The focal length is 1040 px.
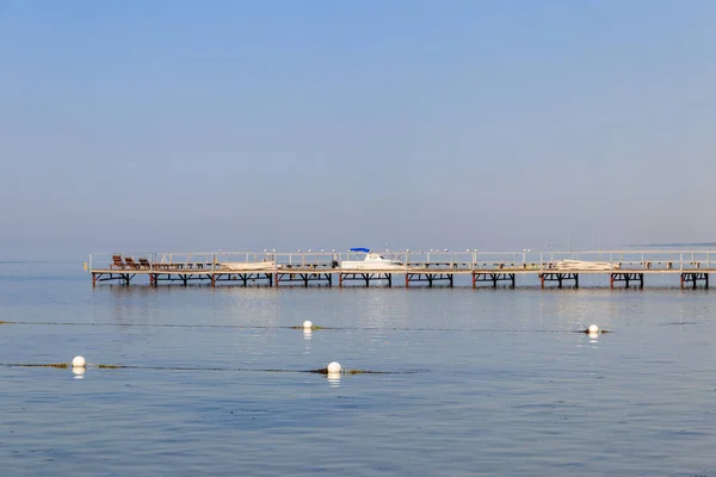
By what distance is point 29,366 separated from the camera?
113 feet

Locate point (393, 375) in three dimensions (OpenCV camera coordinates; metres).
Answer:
(1.09, 4.22, 32.25)

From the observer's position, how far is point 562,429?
74.1 feet

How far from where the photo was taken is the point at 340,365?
33.9 meters

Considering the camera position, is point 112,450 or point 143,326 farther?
point 143,326

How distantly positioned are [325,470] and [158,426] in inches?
222

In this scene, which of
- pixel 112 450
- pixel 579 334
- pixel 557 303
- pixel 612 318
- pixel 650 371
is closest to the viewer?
pixel 112 450

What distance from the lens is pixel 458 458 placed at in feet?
65.3

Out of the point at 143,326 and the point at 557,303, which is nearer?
the point at 143,326

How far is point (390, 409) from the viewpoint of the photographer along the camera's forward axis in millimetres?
25438

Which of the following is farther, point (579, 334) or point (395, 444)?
point (579, 334)

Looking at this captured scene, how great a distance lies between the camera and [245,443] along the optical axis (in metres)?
21.4

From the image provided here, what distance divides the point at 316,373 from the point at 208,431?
9750 mm

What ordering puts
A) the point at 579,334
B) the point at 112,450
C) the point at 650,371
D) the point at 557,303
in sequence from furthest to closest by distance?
1. the point at 557,303
2. the point at 579,334
3. the point at 650,371
4. the point at 112,450

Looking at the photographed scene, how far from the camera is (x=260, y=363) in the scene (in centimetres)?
3578

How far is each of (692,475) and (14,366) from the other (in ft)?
77.1

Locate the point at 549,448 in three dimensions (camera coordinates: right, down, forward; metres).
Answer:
(3.78, 4.16, 20.62)

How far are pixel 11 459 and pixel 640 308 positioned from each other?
5068cm

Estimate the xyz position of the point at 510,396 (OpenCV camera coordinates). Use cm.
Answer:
(400, 416, 2745)

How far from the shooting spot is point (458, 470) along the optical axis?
62.2ft

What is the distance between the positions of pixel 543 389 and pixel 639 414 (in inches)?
178

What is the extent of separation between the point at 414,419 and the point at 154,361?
586 inches

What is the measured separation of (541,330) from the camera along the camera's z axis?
48.7 m
